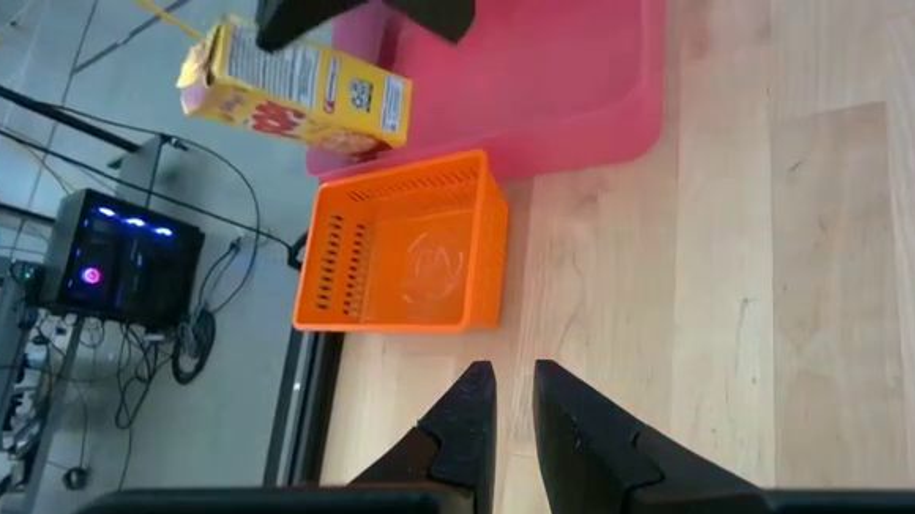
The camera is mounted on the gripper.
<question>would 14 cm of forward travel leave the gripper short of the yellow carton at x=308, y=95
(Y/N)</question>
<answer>Y</answer>
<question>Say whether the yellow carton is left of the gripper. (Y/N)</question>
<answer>Y</answer>
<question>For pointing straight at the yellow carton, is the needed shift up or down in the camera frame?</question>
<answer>up</answer>
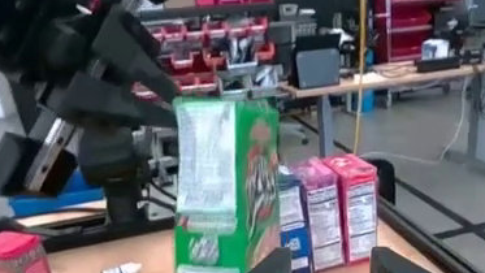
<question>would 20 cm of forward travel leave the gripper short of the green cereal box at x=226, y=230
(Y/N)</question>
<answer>N</answer>
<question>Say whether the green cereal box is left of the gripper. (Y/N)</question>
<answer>Y</answer>
